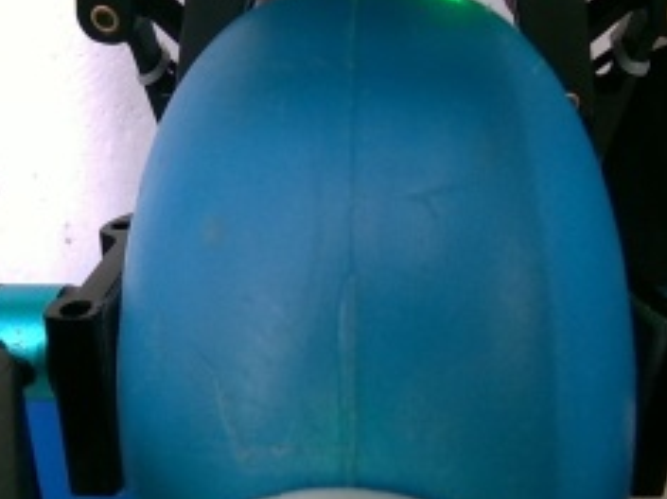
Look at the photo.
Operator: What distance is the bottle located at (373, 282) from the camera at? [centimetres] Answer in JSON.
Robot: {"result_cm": 6.2}
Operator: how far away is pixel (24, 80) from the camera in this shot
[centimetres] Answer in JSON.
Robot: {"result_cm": 24.5}
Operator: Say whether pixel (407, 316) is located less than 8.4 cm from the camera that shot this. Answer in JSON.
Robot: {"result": true}
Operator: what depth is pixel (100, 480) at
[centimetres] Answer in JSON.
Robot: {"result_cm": 8.3}
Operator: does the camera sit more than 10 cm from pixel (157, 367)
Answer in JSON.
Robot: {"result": false}
